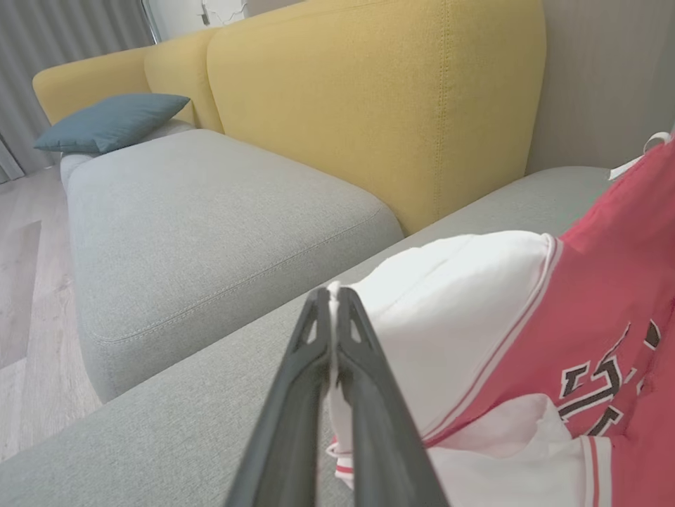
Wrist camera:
estimated depth of pixel (548, 134)	0.72 m
pixel (84, 397) camera range	0.77 m
pixel (501, 210) distance from viewpoint	0.50 m
pixel (525, 258) distance from viewpoint	0.15 m
pixel (581, 345) range from camera	0.21 m
